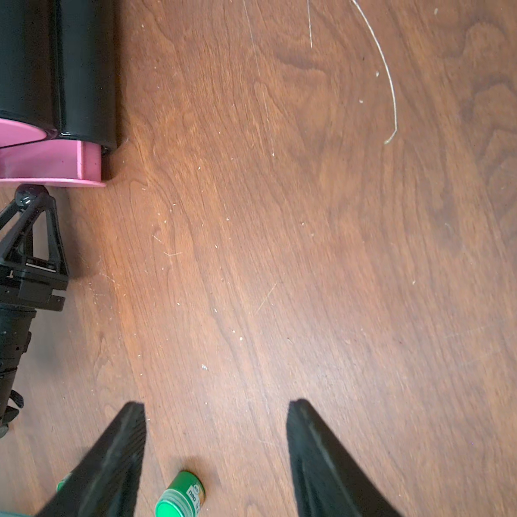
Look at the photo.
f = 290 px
To point the jaws dead-on at the green paint can seen at (182,499), how much should they move horizontally and vertically in the gripper's frame (mm)? Roughly is fine. Answer in JSON. Positive means left and down.
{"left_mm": 34, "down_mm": 197}
In gripper-forward terms, how far away is the green paint can seen at (182,499) from the tips (mm)? Roughly is fine. Answer in JSON.
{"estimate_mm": 71}
